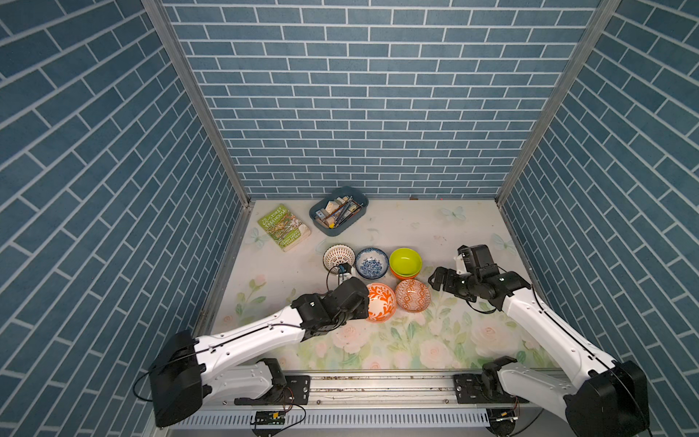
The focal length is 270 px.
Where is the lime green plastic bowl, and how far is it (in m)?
(405, 262), 0.985 m
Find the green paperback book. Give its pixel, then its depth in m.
(287, 231), 1.077 m
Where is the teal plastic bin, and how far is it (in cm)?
(344, 209), 116.0 cm
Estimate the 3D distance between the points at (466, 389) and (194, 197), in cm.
102.2
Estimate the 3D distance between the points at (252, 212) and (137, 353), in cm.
65.0
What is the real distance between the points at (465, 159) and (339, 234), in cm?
60.7
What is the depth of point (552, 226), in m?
0.937
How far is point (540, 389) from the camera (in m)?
0.529
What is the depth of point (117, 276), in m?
0.612
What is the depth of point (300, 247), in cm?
106.7
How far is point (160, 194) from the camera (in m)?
0.745
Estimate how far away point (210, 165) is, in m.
1.005
